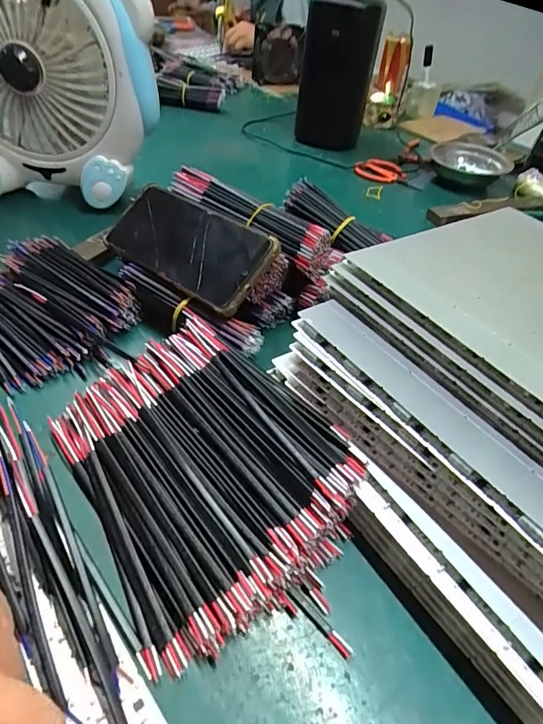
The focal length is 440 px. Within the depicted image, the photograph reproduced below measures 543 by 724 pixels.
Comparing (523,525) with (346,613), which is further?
(346,613)

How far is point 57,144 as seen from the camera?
0.50m

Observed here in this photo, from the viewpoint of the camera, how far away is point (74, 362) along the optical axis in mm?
340

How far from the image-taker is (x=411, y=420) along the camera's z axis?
24.4 cm

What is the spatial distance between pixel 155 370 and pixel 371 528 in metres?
0.17

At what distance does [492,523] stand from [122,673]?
195 millimetres

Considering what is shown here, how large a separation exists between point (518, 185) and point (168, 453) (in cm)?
66.7

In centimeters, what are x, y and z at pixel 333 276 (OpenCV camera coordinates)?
(4.5, -6.2, 31.6)

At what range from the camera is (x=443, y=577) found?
230mm

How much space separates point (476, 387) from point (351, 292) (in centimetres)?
10.4

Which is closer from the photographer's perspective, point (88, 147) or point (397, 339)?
point (397, 339)

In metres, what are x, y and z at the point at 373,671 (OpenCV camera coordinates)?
(0.051, 0.155, 0.225)

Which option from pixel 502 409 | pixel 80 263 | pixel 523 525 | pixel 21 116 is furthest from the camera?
pixel 21 116

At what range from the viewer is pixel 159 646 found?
221mm

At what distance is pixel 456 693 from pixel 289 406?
0.17 metres

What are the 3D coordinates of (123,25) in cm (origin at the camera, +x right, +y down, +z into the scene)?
(-15.1, -34.4, 43.0)

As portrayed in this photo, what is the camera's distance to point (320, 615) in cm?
24.1

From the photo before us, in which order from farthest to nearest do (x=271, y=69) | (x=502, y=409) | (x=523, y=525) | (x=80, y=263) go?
1. (x=271, y=69)
2. (x=80, y=263)
3. (x=502, y=409)
4. (x=523, y=525)

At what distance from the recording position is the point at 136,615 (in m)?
0.23

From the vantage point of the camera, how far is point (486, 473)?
0.22 meters

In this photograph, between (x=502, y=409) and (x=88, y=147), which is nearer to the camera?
(x=502, y=409)

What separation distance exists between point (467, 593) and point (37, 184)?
60.1cm

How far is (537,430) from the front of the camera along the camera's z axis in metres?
0.23
